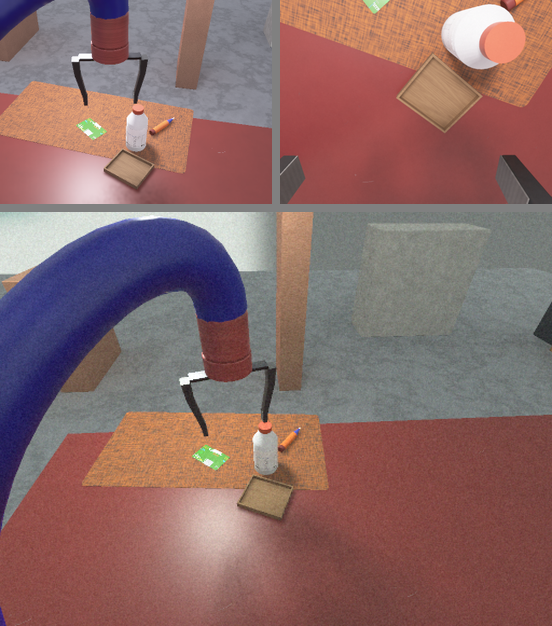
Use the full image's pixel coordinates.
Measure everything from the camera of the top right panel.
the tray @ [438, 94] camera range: 29.4 centimetres
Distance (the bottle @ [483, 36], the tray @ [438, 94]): 15.9 centimetres
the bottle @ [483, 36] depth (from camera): 14.0 centimetres
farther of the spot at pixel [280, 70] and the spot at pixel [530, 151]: the spot at pixel [530, 151]
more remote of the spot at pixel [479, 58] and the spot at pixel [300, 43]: the spot at pixel [300, 43]
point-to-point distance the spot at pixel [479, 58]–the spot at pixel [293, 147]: 35.7 centimetres
